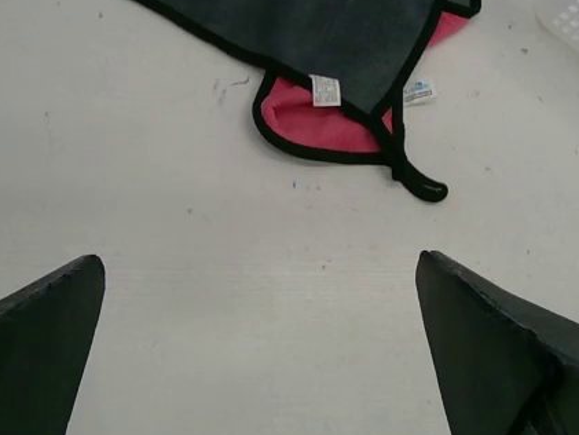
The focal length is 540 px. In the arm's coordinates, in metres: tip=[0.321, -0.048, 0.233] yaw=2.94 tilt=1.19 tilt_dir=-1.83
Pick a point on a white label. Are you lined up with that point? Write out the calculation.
White label: pixel (326, 90)
Where the gripper would land, going straight down: (223, 321)
Offset right in the picture ≈ 0.068 m
Offset up in the picture ≈ 0.166 m
Picture right, in the arm's axes = (cos(yaw), sin(yaw)) = (cos(2.94), sin(2.94)) = (-0.980, 0.200)
Picture up, in the arm's axes = (-sin(yaw), cos(yaw)) = (-0.200, -0.980)
Move = offset right · picture right + offset up · picture up = 0.068 · (-0.980, 0.200) + 0.166 · (-0.200, -0.980) = (-0.100, -0.149) m
Goal = tip + move = (0.321, -0.048) + (-0.100, -0.149) = (0.221, -0.197) m
Length of the move = √((-0.100)² + (-0.149)²) = 0.179 m
Lined up (within 0.02 m)? 0.179 ≥ 0.02, so no
